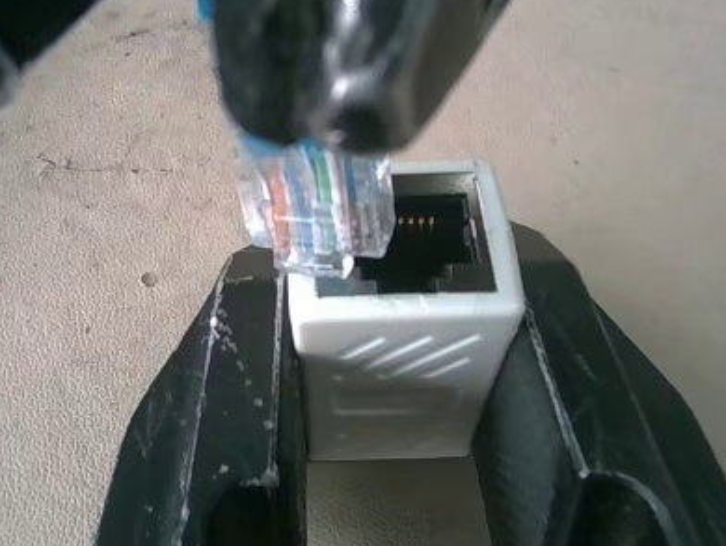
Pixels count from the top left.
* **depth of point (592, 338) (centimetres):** 6.9
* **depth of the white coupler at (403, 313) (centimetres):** 6.8
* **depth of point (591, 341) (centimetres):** 6.9
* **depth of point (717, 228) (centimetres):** 11.9
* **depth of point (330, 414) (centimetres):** 8.5
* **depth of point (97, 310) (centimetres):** 9.8
